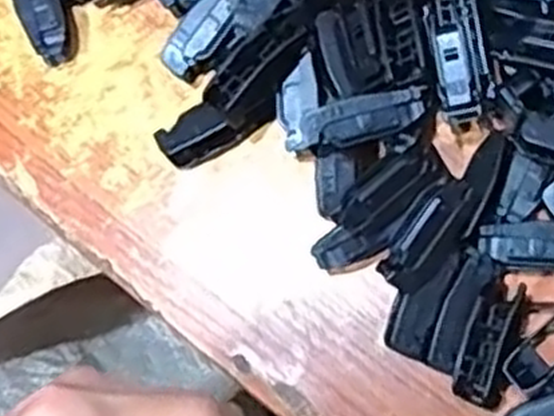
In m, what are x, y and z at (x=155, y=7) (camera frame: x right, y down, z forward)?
(-0.053, -0.089, 0.399)

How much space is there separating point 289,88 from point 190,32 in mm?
50

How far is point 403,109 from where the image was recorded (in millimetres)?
342

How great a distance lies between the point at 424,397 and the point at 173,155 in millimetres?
144

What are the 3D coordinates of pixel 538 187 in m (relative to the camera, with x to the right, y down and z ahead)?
(0.106, -0.008, 0.345)

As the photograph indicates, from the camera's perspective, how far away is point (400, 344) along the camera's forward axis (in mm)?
346

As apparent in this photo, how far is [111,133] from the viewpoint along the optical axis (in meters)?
0.395

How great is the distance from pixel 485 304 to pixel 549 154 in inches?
2.53

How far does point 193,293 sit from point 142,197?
1.84 inches

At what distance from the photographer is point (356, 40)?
357 mm

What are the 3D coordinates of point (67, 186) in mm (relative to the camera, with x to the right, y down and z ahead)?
(-88, -10, 395)

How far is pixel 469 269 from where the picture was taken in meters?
0.345

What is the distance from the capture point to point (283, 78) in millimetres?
369

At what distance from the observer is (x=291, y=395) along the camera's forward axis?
0.366m

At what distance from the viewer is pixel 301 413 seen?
0.364 metres

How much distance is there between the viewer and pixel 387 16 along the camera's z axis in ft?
1.159

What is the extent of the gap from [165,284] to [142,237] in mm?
22
